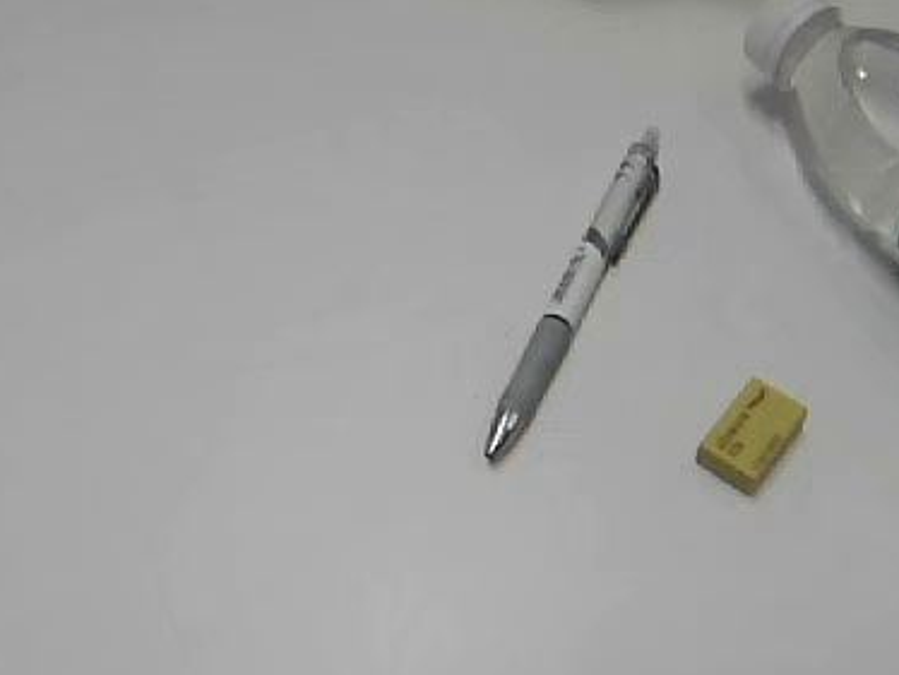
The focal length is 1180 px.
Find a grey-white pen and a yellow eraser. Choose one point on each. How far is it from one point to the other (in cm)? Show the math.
Grey-white pen: pixel (578, 291), depth ≈ 39.6 cm
Yellow eraser: pixel (753, 433), depth ≈ 37.0 cm
Gap across the image ≈ 7.3 cm
Depth gap = 39.6 − 37.0 = 2.6 cm
Straight-line distance = √(gap across the image² + depth gap²) = √(7.3² + 2.6²) = 7.7 cm
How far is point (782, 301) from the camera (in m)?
0.406
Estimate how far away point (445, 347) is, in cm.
39.6
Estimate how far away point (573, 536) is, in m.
0.364
